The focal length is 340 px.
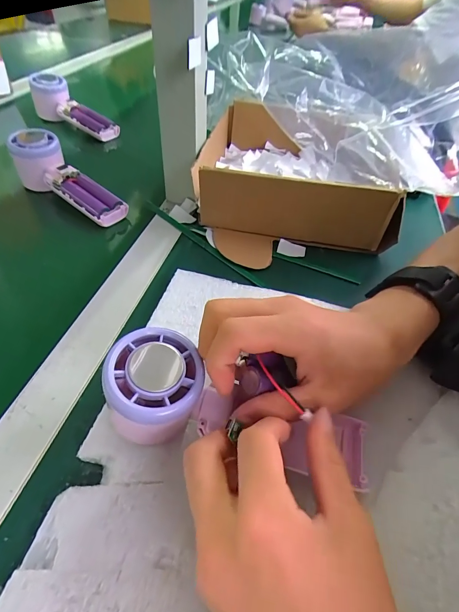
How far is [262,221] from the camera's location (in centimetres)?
36.6

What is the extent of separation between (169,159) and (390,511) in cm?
37.0

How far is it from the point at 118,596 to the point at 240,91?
50.2 cm

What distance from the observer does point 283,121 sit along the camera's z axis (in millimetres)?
381

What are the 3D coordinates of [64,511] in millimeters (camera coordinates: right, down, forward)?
(-91, 114, 187)

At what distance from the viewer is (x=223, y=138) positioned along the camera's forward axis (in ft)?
1.517

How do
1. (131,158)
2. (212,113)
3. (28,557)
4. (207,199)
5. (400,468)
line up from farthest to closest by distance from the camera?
(131,158) > (212,113) > (207,199) > (400,468) > (28,557)

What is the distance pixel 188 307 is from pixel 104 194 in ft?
0.644

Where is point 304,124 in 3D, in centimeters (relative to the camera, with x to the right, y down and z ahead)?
(8.7, -21.1, 39.3)

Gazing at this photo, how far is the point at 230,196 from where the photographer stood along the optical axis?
13.71 inches

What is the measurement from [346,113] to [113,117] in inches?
55.18

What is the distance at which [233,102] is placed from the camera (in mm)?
465

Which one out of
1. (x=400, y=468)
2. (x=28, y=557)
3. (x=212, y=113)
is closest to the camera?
(x=28, y=557)

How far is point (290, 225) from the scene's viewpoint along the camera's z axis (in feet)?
1.194

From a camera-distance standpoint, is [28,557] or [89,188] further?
[89,188]

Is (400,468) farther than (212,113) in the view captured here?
No

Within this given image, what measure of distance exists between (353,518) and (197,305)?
7.55 inches

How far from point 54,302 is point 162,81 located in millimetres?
570

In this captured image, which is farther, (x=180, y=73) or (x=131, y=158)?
(x=131, y=158)

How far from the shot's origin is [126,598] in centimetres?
16.5

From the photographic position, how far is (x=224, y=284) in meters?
0.311

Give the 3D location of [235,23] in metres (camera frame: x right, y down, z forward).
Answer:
(0.027, -1.195, 1.422)

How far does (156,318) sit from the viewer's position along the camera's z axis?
28.1 cm
